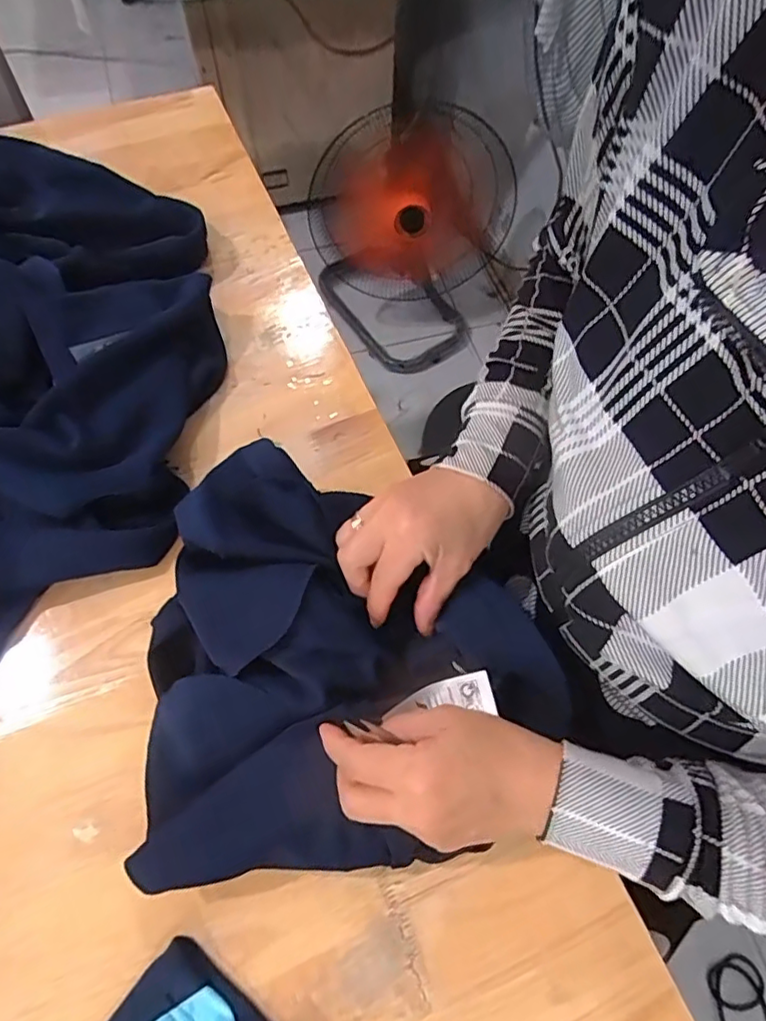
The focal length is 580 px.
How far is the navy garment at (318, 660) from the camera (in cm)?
36.7
